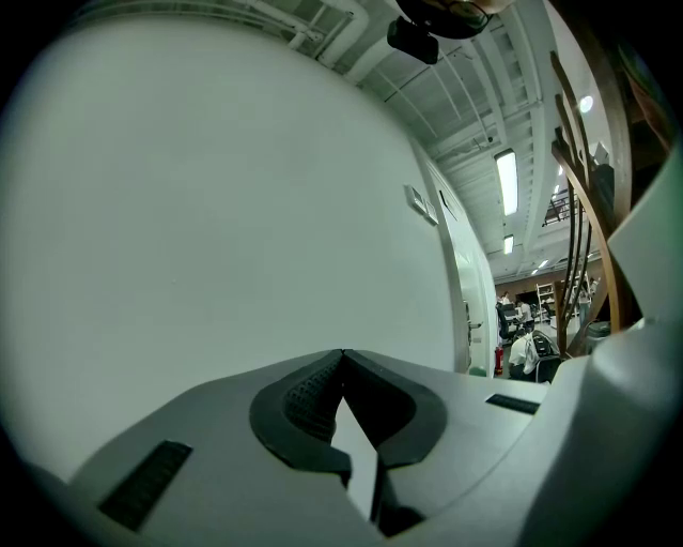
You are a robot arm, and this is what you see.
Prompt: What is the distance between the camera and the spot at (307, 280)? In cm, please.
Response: 19.5

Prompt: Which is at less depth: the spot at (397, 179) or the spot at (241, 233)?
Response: spot at (241, 233)

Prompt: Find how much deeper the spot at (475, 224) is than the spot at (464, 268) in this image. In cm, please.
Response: 164.1

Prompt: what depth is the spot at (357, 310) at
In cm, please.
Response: 23.6

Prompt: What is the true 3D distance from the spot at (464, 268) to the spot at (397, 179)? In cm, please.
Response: 76.1

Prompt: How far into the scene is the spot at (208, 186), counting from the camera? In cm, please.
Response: 14.0

